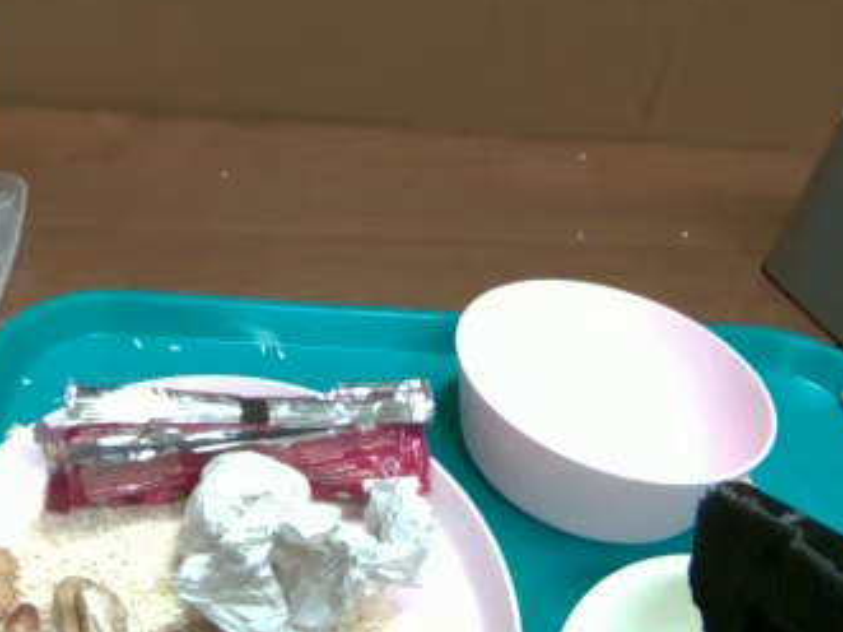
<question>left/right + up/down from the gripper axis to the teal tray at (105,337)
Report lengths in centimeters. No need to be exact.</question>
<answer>left: 9 cm; down: 14 cm</answer>
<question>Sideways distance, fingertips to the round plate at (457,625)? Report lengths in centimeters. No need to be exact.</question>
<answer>right: 5 cm</answer>
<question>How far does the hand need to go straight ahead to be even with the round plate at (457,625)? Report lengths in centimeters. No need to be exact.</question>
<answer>11 cm</answer>
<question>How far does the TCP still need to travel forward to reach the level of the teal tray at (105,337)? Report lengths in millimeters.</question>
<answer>244 mm</answer>
